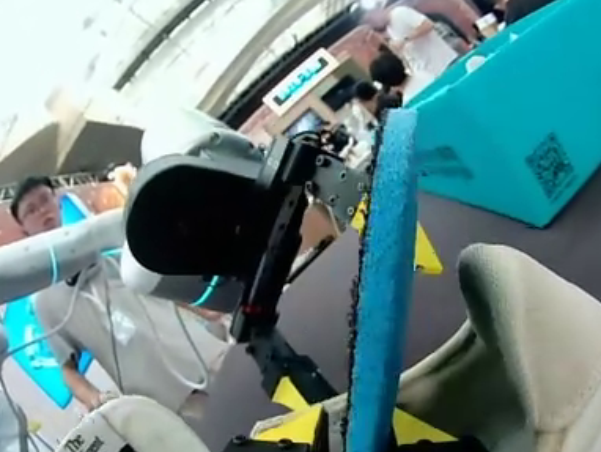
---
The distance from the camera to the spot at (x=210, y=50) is 17.6 ft.
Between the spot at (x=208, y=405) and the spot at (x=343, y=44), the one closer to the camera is the spot at (x=208, y=405).
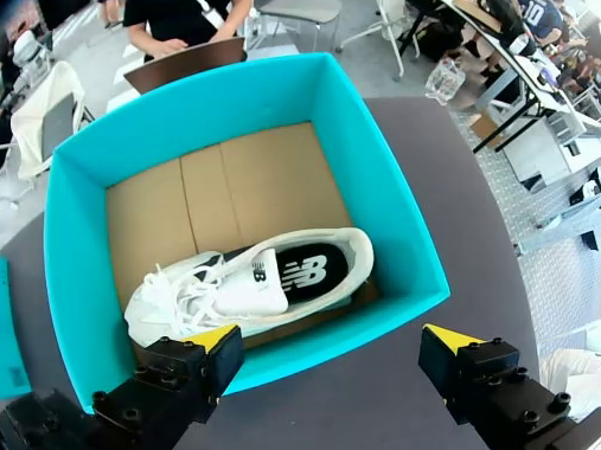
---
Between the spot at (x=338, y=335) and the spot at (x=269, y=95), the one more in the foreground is the spot at (x=338, y=335).
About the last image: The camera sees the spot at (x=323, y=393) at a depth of 0.9 ft.
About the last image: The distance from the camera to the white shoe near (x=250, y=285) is 0.7 ft.
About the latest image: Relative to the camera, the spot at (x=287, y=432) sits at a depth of 0.8 ft.
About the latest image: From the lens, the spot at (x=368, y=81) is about 4.9 ft away.
